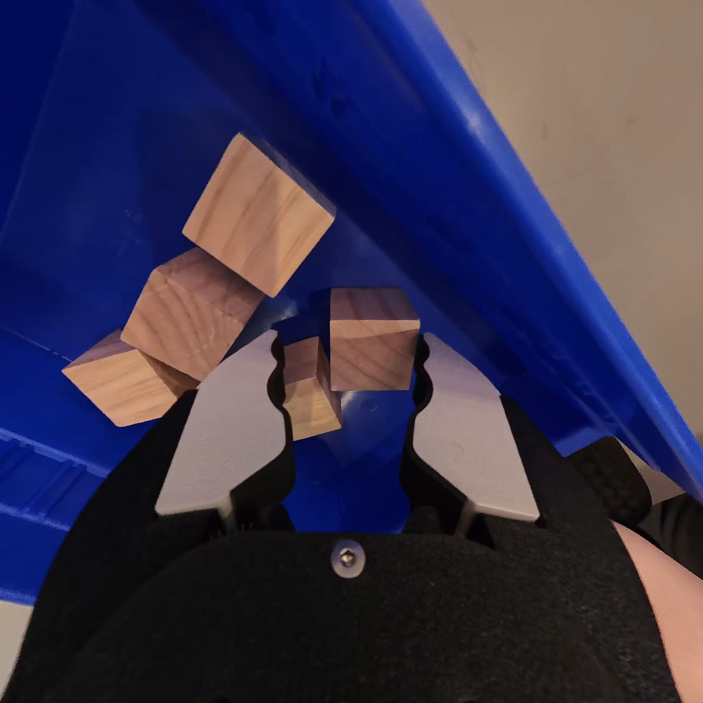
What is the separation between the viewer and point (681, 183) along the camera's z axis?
5.41 inches

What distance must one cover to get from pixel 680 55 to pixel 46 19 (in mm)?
225

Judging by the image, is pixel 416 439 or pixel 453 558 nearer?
pixel 453 558

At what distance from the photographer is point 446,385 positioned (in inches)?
3.74

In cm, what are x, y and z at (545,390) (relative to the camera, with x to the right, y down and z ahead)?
(11.8, 2.3, 17.9)

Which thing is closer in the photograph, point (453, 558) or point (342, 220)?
point (453, 558)

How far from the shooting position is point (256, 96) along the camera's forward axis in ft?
0.377

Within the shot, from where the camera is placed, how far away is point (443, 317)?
0.554 feet

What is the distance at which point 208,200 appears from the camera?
0.321ft

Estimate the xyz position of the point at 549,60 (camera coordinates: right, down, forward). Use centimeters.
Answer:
(7.6, -11.2, 11.3)

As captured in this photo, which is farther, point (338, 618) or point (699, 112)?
point (699, 112)

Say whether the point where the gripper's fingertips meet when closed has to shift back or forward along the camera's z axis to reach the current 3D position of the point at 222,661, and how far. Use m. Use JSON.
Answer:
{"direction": "back", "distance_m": 0.105}

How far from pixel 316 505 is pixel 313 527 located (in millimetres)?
15

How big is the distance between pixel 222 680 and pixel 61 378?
194 millimetres

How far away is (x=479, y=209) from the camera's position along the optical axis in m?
0.058

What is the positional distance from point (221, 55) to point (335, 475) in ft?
0.819

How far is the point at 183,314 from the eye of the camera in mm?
119

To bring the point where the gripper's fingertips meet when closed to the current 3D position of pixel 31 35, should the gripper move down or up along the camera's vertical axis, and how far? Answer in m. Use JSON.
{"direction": "up", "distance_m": 0.092}

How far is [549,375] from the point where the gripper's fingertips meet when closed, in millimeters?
103

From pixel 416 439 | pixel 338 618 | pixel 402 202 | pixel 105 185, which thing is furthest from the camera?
pixel 105 185

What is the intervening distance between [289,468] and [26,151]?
0.545ft

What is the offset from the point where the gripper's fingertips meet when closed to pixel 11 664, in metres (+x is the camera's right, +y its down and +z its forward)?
(-0.898, 0.835, 0.634)

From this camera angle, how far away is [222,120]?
119 millimetres

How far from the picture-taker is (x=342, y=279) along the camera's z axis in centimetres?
15.5

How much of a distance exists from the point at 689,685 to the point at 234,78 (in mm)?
422

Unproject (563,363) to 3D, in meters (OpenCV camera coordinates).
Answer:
(0.075, 0.004, 0.104)

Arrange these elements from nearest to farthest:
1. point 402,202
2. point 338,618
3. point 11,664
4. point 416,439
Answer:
point 338,618 < point 416,439 < point 402,202 < point 11,664
